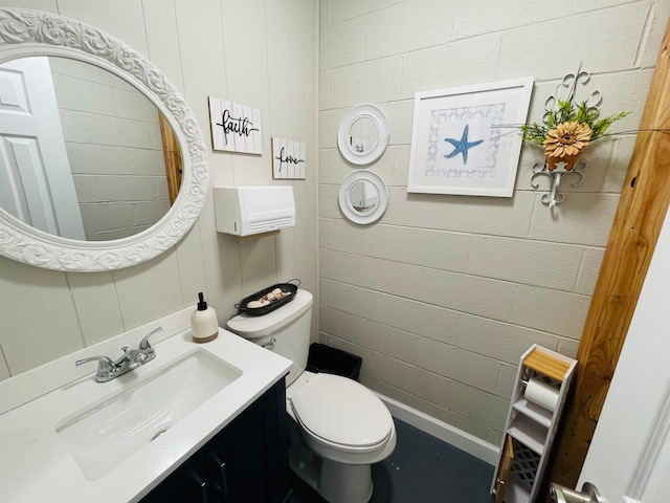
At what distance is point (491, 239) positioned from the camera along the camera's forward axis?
122 centimetres

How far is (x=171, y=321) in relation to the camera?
41.8 inches

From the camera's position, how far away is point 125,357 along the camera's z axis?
0.87 metres

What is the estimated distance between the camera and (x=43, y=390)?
2.59 feet

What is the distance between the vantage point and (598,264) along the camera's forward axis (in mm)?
1044

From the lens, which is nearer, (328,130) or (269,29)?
(269,29)

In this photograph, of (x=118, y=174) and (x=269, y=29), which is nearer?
(x=118, y=174)

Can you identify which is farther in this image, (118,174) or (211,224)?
(211,224)

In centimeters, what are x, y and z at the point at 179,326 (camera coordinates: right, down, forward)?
(-61, 30, 109)

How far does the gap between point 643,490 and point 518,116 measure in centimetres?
113

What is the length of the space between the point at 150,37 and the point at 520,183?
4.66 ft

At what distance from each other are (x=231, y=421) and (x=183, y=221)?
69 cm

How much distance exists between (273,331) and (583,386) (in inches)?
48.3

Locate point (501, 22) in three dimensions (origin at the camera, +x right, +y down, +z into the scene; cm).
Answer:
(64, -87, 105)

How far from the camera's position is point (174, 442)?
67 cm

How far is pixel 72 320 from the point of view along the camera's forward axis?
827mm

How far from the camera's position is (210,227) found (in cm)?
114

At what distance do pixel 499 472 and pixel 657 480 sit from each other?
1.15 metres

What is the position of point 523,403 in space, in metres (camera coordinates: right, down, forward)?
(0.79, 0.63, 1.15)

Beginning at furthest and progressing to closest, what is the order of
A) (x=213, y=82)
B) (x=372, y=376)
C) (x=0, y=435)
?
(x=372, y=376)
(x=213, y=82)
(x=0, y=435)

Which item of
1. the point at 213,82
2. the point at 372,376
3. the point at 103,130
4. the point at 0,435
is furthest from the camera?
the point at 372,376

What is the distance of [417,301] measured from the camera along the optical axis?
4.83 ft

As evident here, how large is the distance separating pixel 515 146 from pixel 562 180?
8.5 inches
